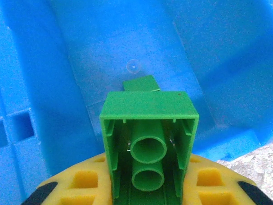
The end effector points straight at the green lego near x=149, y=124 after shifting 0.1 in to the right and 1.2 in up.
